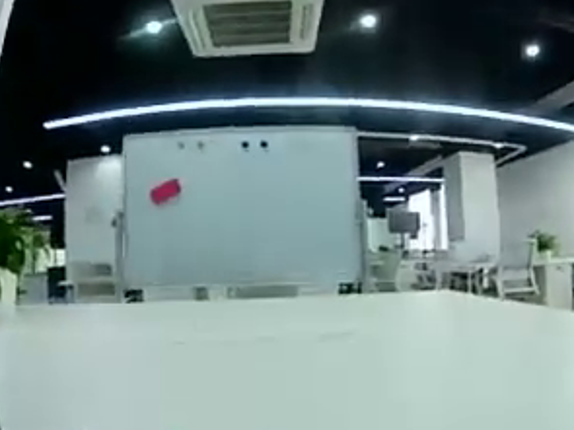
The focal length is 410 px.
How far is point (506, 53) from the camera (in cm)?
322.2
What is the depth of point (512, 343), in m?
0.468
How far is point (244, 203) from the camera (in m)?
1.471
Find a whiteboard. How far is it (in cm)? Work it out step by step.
Position in the image: (265, 211)
Edges: (124, 208), (358, 205)
Size in the image = √((358 - 124)² + (208 - 205)²) = 234 px
Actual size ≈ 87.3 cm
Depth = focal length · actual size / size in the image = 410 · 87.3 / 234 = 153.0 cm
